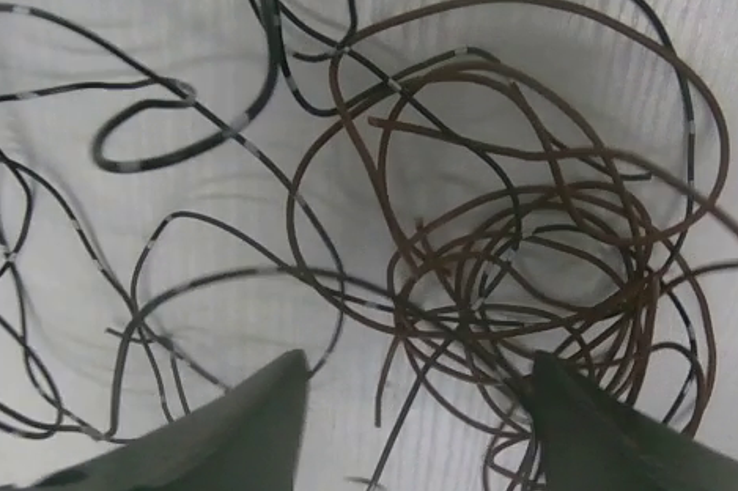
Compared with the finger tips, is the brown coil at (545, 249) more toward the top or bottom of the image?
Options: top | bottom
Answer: top
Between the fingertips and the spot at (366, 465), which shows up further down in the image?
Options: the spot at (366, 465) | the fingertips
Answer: the spot at (366, 465)
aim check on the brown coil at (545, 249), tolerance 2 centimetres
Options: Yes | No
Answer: No
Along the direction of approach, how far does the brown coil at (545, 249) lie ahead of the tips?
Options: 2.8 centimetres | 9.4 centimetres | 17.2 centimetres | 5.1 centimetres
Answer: 2.8 centimetres
